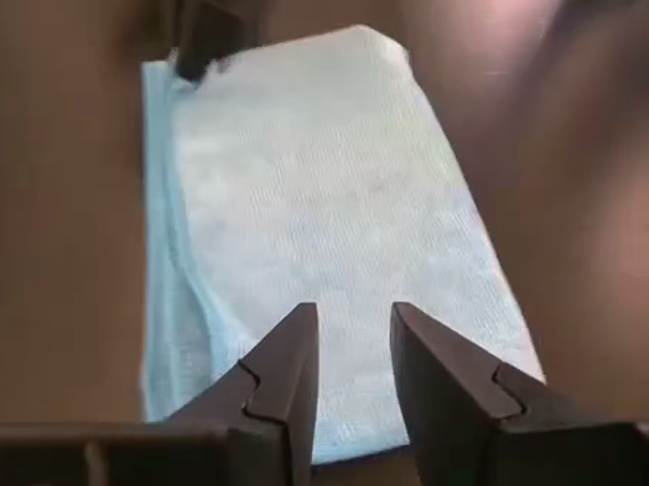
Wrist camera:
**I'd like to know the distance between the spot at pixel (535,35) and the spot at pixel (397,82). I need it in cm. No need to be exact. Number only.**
14

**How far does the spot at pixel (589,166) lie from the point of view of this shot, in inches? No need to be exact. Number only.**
11

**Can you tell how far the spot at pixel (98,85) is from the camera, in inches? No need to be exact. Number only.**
10

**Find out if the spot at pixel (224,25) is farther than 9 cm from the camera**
yes

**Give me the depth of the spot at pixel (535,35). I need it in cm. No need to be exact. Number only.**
35

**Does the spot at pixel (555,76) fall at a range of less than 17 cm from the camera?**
no

